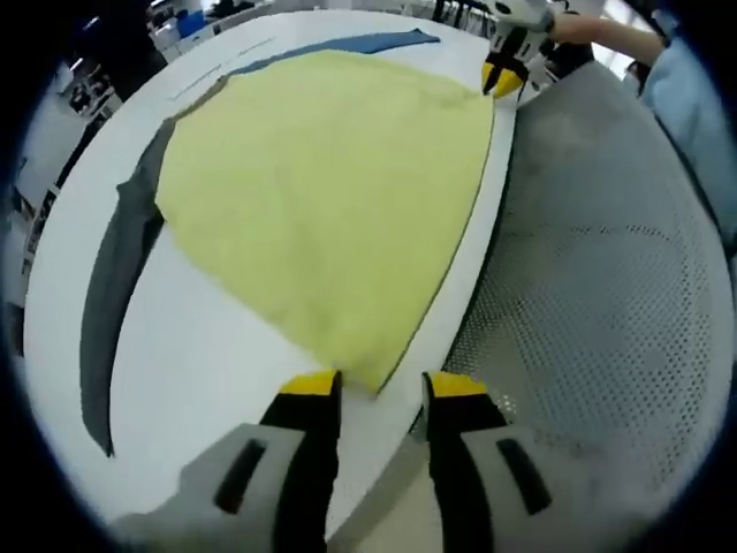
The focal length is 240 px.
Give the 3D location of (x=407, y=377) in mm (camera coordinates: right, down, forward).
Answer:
(17, 64, 136)

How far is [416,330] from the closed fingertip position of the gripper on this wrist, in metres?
0.037

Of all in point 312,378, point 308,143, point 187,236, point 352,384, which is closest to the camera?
point 312,378

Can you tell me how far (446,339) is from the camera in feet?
0.478

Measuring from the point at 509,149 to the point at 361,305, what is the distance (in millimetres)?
227

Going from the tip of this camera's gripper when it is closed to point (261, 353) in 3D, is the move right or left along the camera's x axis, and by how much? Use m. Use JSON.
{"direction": "left", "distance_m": 0.071}

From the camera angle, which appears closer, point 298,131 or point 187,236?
point 187,236

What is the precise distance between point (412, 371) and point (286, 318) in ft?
0.277

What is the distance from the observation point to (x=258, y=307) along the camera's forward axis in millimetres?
143

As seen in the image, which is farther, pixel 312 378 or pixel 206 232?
pixel 206 232

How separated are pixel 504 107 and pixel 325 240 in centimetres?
30.9

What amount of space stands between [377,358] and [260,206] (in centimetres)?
13.7

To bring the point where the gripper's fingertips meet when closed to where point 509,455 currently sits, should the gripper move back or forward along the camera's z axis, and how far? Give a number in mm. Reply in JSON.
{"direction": "back", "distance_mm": 76}

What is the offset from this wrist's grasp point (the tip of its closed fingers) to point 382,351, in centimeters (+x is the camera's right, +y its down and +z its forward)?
(0.5, -0.2, 1.6)

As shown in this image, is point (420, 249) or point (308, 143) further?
point (308, 143)

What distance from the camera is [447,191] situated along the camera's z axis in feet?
0.597

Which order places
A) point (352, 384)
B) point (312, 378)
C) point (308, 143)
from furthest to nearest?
point (308, 143), point (352, 384), point (312, 378)

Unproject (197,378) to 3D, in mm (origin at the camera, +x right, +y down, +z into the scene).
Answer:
(-126, 75, 121)

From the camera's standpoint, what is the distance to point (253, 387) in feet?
0.409

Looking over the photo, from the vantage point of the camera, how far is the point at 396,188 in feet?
0.585

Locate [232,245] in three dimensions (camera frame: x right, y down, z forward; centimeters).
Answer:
(-10.8, -1.8, 15.4)

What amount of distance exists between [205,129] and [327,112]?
15.2cm

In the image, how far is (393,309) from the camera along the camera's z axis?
0.149 m

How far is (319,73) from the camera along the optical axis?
9.36 inches

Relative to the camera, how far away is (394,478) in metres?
0.113

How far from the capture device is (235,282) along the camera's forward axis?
14.6 centimetres

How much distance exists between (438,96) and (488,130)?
0.254ft
